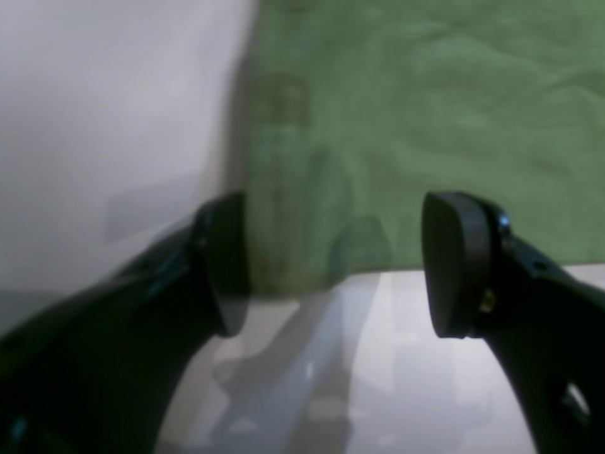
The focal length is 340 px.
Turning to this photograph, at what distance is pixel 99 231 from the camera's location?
0.115m

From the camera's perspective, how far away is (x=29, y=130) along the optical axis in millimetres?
109

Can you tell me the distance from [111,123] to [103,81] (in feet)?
0.041

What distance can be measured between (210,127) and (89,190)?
0.041m

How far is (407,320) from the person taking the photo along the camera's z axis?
139 mm

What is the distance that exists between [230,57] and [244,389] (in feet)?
0.384

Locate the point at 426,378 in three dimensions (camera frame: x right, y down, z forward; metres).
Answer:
(0.054, 0.066, 0.142)

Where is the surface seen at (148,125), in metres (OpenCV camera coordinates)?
(-0.048, -0.032, 0.115)

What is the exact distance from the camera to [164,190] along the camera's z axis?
0.117 m

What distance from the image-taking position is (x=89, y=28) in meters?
0.109

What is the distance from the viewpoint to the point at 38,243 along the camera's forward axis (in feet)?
0.366

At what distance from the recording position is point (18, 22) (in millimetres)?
105

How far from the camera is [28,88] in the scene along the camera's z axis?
0.353 ft

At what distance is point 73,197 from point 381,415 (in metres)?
0.137

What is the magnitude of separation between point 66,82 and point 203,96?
0.123 ft

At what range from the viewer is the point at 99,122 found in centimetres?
11.2

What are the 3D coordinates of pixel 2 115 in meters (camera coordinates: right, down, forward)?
(-0.083, -0.031, 0.107)

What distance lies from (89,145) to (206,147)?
0.033 meters
